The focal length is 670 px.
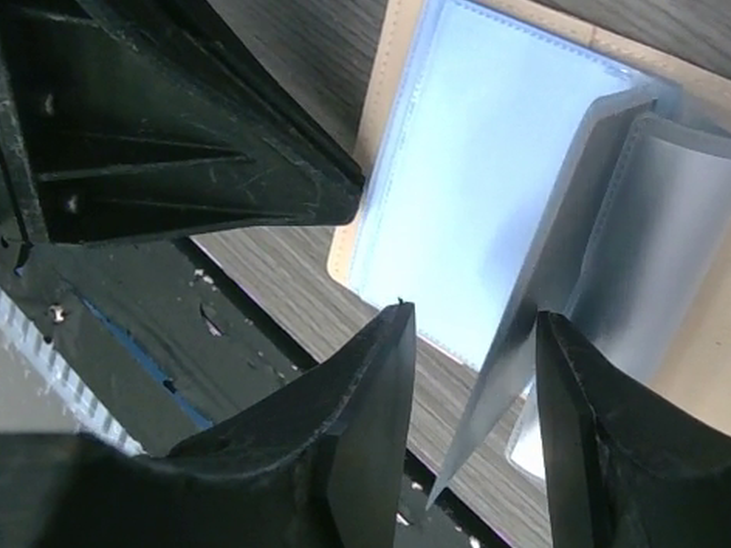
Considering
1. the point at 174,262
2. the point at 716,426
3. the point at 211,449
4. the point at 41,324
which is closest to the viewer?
the point at 211,449

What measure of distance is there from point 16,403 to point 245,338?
7.24 inches

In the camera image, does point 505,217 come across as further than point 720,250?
Yes

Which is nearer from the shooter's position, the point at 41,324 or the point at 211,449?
the point at 211,449

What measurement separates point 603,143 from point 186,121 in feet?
0.33

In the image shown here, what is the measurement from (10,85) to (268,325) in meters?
0.13

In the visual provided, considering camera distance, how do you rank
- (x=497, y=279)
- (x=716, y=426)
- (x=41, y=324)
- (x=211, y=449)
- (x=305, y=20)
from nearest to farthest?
(x=211, y=449), (x=716, y=426), (x=497, y=279), (x=305, y=20), (x=41, y=324)

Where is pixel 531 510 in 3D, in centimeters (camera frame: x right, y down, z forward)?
(5.3, 7.5, 20.9)

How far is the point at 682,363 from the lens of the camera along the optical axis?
0.524 feet

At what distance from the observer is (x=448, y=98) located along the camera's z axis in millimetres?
175

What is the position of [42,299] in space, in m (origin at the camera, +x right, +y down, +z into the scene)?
(-0.145, 0.011, 0.335)

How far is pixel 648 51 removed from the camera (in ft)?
0.48

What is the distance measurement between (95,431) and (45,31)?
9.49 inches

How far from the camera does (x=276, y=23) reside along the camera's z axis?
0.21 m

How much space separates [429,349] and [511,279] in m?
0.04

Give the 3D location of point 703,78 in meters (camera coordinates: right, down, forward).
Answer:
(0.076, -0.044, 0.138)

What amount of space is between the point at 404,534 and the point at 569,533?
16.5 cm

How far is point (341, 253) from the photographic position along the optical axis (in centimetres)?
22.2

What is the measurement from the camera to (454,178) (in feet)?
0.60

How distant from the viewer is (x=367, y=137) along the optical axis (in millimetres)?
203

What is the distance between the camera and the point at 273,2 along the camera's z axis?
0.21 m

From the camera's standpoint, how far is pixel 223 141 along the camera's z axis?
17.4 centimetres

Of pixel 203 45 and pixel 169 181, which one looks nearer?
pixel 203 45
